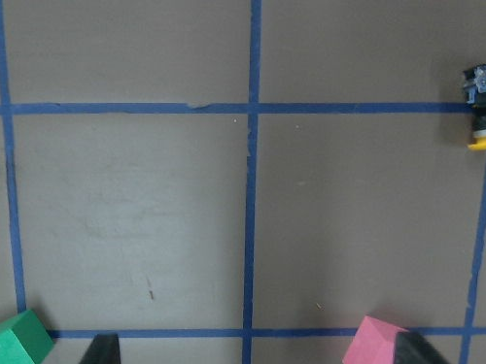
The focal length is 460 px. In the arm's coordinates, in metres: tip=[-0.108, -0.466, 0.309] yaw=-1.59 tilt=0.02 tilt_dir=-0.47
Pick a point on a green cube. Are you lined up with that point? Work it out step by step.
Green cube: at (12, 349)
Where the gripper would land: (239, 212)
Gap right in the picture ≈ -0.221 m
Gap up in the picture ≈ -0.121 m
Picture right, in the arm's axes = (cos(yaw), sin(yaw)) = (cos(-1.59), sin(-1.59)) = (-0.019, -1.000)
Picture up, in the arm's axes = (-sin(yaw), cos(yaw)) = (1.000, -0.019)
Move = gap right × picture right + gap up × picture up = -0.221 × (-0.019, -1.000) + (-0.121) × (1.000, -0.019) = (-0.117, 0.223) m
New position = tip + move = (-0.108, -0.466) + (-0.117, 0.223) = (-0.225, -0.243) m
Length of the move = √((-0.117)² + 0.223²) = 0.252 m
Lined up (within 0.02 m)? 0.252 ≥ 0.02, so no
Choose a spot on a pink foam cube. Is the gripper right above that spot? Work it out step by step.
Pink foam cube: at (367, 359)
Where the gripper would land: (239, 212)
Gap right in the picture ≈ 0.124 m
Gap up in the picture ≈ -0.142 m
Picture right, in the arm's axes = (cos(yaw), sin(yaw)) = (cos(-1.59), sin(-1.59)) = (-0.019, -1.000)
Picture up, in the arm's axes = (-sin(yaw), cos(yaw)) = (1.000, -0.019)
Move = gap right × picture right + gap up × picture up = 0.124 × (-0.019, -1.000) + (-0.142) × (1.000, -0.019) = (-0.144, -0.121) m
New position = tip + move = (-0.108, -0.466) + (-0.144, -0.121) = (-0.252, -0.587) m
Length of the move = √((-0.144)² + (-0.121)²) = 0.188 m
Lined up (within 0.02 m)? 0.188 ≥ 0.02, so no
